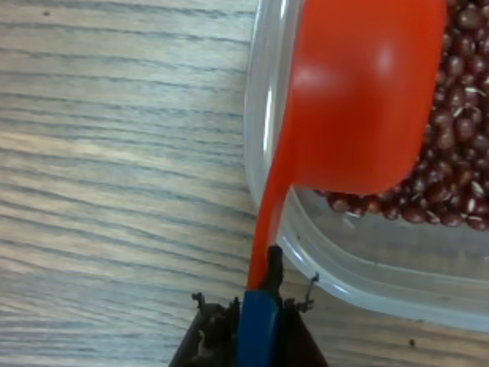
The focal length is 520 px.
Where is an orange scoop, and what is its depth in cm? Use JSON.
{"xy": [372, 18], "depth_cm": 10.8}
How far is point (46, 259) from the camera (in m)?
0.20
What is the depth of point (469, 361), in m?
0.21
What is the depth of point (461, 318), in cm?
20.5
